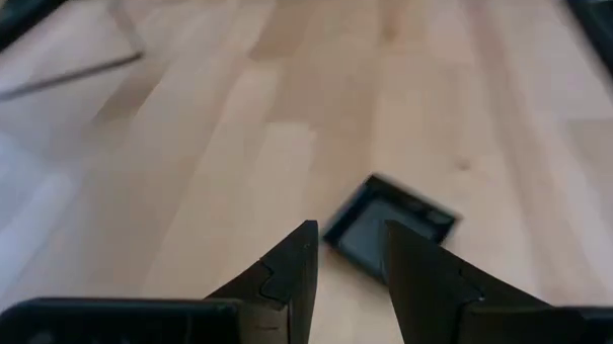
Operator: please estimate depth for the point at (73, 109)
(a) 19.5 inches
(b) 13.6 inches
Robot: b
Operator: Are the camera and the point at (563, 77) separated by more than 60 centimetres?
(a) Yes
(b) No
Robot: b
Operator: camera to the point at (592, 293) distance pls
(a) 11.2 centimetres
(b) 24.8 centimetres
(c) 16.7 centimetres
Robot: c
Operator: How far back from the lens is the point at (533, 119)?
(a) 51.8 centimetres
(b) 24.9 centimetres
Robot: b
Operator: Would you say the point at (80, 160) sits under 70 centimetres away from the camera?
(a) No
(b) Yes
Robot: b
